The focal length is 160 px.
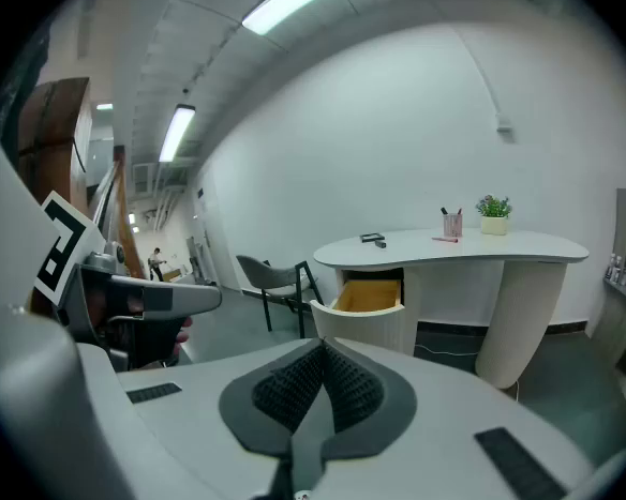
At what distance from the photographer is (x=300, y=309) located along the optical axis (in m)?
1.22

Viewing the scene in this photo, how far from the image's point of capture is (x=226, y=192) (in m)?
2.20

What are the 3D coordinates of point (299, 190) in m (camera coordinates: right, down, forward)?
(-0.123, -0.539, 1.411)

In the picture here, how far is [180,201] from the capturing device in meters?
4.01

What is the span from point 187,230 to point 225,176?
3.07m

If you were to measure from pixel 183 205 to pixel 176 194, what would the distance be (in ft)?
2.05

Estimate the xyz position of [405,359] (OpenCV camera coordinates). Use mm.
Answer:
(50, 59, 70)

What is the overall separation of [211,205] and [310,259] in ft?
7.43

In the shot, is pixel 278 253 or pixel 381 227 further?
pixel 278 253

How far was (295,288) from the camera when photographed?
1244 mm

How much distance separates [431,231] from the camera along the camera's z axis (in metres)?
0.79

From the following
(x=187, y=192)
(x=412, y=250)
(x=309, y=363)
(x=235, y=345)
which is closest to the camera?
(x=309, y=363)

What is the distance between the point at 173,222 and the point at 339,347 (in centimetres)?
659.1

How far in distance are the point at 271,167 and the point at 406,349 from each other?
1854mm

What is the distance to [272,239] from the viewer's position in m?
1.79

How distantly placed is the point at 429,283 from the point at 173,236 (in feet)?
21.84

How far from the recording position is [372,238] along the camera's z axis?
83.6 cm

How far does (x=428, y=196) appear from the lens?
33.33 inches

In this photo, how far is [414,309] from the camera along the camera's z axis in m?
0.65

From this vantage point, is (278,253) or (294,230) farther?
(278,253)

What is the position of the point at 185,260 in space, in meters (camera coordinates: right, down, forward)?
(-3.918, 0.310, 4.324)

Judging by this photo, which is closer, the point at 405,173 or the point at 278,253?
the point at 405,173

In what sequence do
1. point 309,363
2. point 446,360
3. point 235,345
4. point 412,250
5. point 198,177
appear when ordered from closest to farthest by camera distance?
point 309,363 → point 412,250 → point 446,360 → point 235,345 → point 198,177
